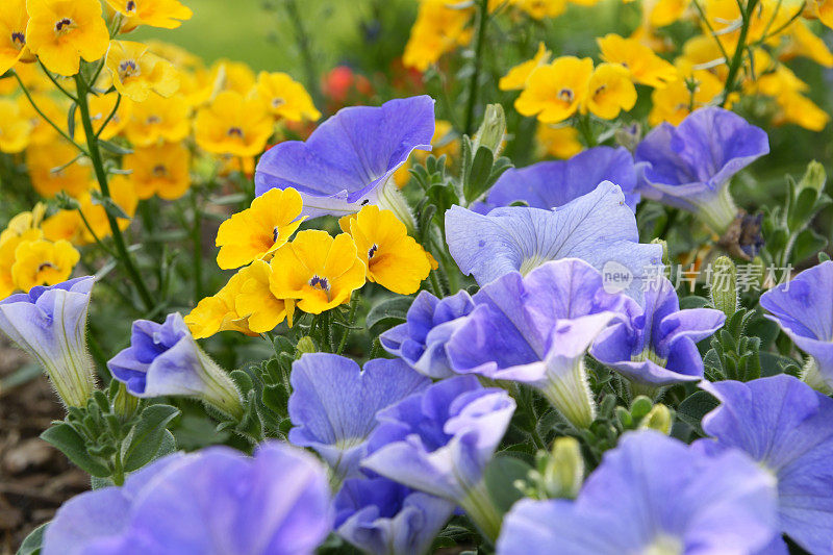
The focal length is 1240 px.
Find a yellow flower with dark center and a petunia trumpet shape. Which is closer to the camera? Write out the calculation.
Yellow flower with dark center: at (317, 271), depth ≈ 33.1 cm
Petunia trumpet shape: at (652, 505), depth ≈ 25.6 cm
Comparison: 25.6 < 33.1
Closer to the camera: petunia trumpet shape
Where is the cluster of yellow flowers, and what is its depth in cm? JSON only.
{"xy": [302, 263], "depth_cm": 33.1}
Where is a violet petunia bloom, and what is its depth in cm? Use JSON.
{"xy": [554, 240], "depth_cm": 34.4}
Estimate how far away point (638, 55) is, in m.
0.439
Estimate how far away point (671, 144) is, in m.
0.399
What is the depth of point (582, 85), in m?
0.408
